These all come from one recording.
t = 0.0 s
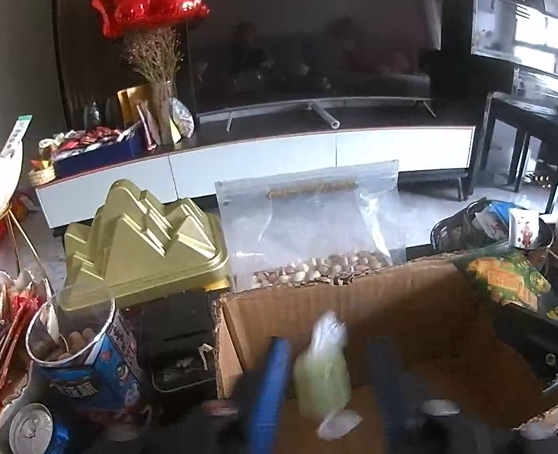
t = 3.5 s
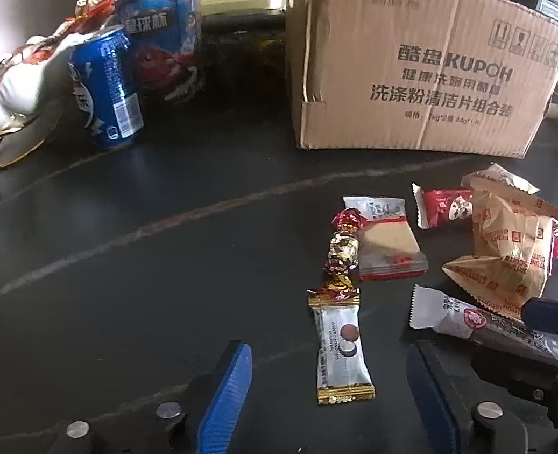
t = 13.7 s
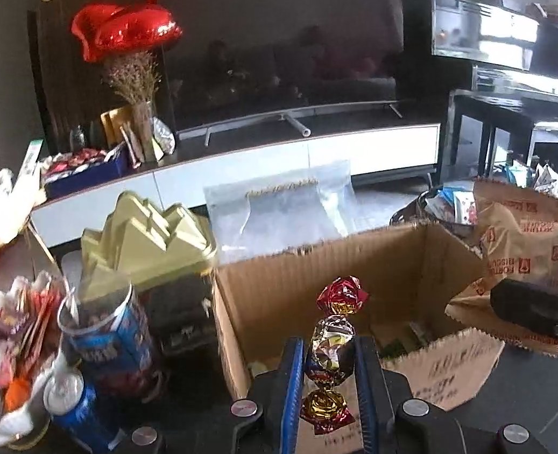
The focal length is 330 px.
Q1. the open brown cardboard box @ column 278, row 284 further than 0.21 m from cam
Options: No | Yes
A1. Yes

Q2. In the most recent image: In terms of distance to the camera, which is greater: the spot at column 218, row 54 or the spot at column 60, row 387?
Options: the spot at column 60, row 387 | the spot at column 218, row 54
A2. the spot at column 218, row 54

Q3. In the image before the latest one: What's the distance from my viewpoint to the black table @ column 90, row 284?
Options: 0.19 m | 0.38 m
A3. 0.19 m

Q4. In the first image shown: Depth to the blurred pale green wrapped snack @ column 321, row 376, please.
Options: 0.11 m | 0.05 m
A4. 0.11 m

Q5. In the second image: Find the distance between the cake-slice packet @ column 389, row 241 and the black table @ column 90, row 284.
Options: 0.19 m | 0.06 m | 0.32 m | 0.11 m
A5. 0.19 m

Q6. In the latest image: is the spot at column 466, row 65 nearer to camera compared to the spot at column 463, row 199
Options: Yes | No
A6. No

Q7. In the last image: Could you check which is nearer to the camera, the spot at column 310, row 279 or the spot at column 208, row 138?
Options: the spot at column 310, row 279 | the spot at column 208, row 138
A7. the spot at column 310, row 279

